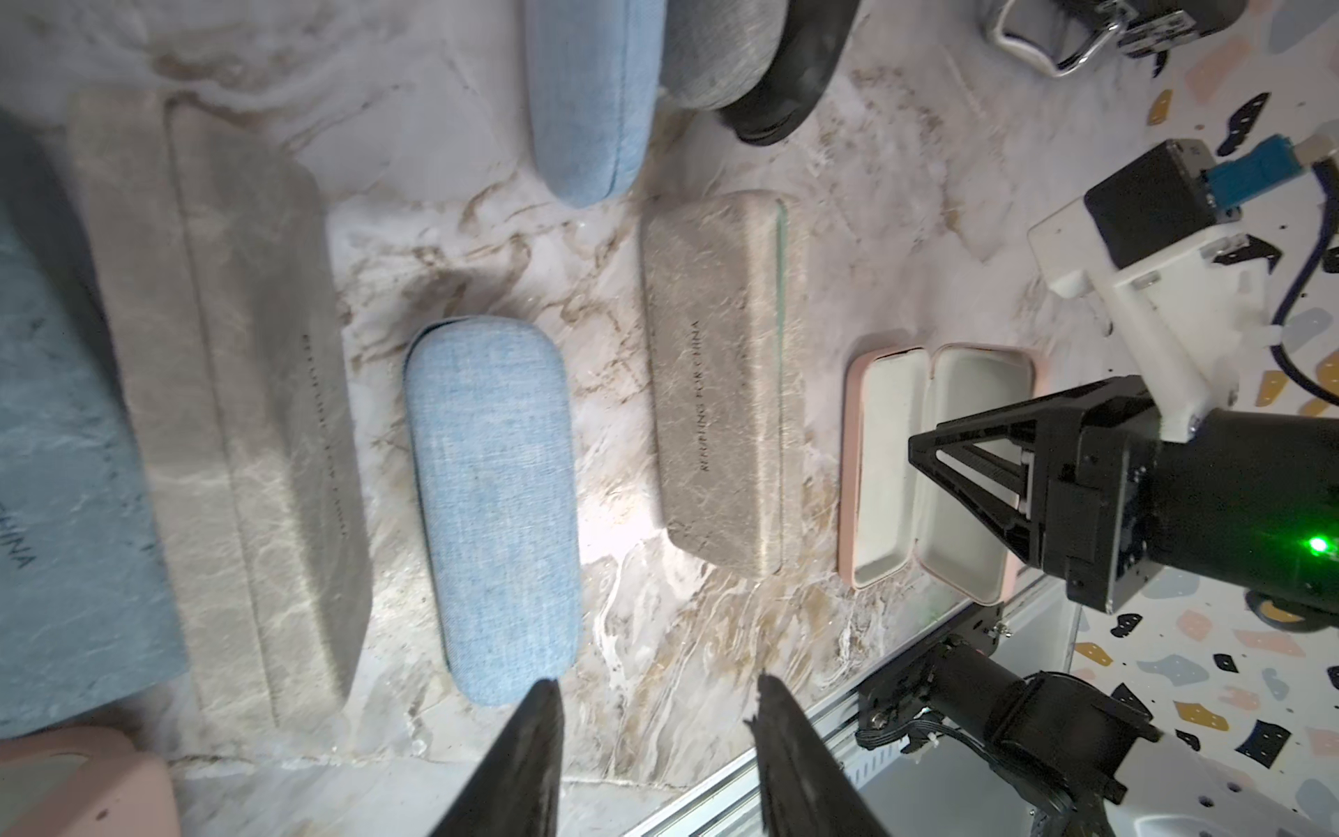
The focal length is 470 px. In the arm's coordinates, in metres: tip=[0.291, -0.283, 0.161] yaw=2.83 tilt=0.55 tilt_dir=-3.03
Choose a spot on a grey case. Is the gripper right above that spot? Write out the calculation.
Grey case: at (723, 378)
Going straight down, the gripper lands at: (528, 507)
Error right in the picture ~ 0.086 m
Error up in the picture ~ 0.043 m
Picture right, in the arm's axes = (cos(yaw), sin(yaw)) = (cos(2.83), sin(2.83)) = (-0.952, 0.307)
Picture up, in the arm's axes = (-sin(yaw), cos(yaw)) = (-0.307, -0.952)
Move = error right * picture right + error up * picture up = 0.086 * (-0.952, 0.307) + 0.043 * (-0.307, -0.952) = (-0.095, -0.015) m
New position = tip + move = (0.291, -0.283) + (-0.095, -0.015) = (0.196, -0.298) m
Length of the move = sqrt((-0.095)**2 + (-0.015)**2) = 0.096 m
Lined up (within 0.02 m)? 0.096 >= 0.02, so no
